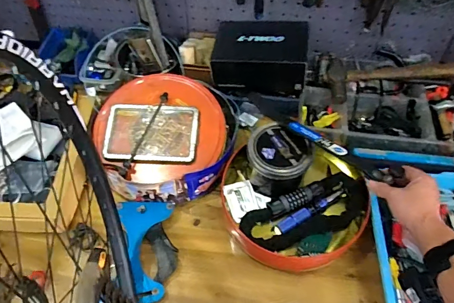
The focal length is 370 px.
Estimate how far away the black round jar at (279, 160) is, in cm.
73.8
